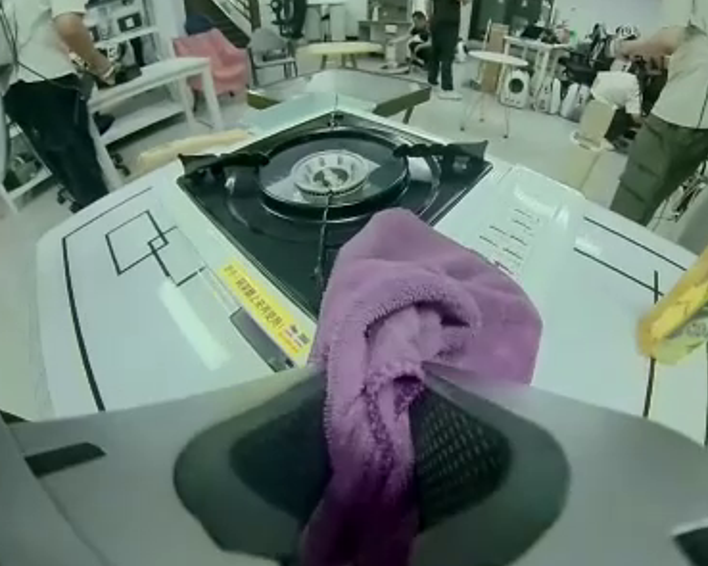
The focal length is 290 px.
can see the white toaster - N
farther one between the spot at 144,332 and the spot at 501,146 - the spot at 501,146
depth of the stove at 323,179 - 9.6in
